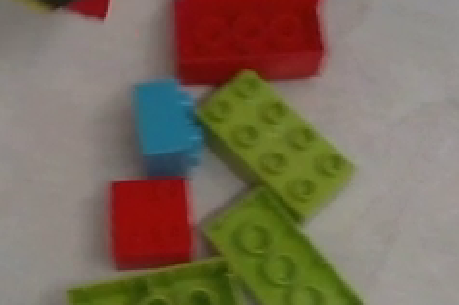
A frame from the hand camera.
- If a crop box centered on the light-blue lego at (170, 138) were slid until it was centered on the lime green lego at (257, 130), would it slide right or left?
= right
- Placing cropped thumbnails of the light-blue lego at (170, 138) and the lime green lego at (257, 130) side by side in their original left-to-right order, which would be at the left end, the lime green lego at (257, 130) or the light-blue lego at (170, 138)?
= the light-blue lego
